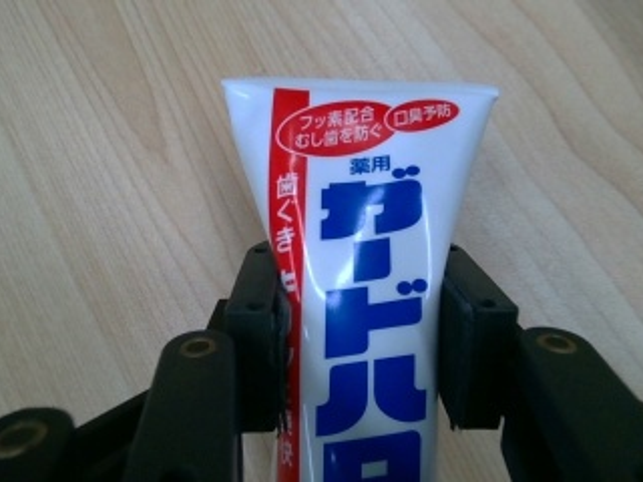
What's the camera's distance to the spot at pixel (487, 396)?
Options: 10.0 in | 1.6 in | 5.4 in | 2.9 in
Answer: 2.9 in
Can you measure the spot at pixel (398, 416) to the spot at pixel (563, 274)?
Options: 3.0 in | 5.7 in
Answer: 3.0 in
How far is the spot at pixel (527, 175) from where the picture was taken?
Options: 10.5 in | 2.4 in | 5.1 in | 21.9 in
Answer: 5.1 in
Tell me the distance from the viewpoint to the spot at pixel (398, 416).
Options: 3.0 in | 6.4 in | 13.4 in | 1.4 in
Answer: 3.0 in
